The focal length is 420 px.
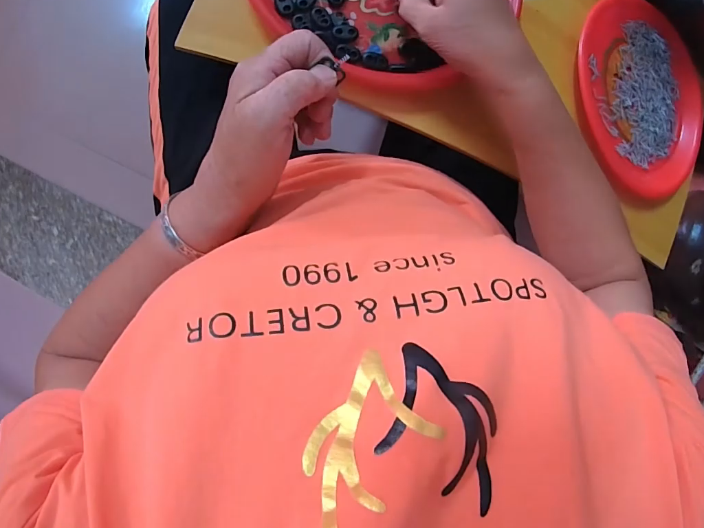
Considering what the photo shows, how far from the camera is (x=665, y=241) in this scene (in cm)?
42.8

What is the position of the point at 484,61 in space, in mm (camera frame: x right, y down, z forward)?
(88, -135, 249)

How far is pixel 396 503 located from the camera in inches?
4.94

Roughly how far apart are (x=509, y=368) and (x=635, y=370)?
76mm

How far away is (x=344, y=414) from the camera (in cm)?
15.7

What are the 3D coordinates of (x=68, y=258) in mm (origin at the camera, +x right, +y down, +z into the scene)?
(-641, -20, 799)

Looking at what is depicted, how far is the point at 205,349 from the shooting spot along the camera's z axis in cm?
16.5

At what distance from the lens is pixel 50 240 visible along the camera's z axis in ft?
2.558

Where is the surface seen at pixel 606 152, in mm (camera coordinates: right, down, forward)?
(268, -120, 375)

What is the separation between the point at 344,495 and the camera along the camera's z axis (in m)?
0.133

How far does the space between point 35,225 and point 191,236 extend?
823 mm

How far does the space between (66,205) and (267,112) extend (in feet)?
2.659

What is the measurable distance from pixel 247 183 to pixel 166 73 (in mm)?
242

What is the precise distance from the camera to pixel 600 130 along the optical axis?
369 mm

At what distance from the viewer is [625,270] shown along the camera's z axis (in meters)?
0.284

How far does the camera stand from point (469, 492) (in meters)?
0.139
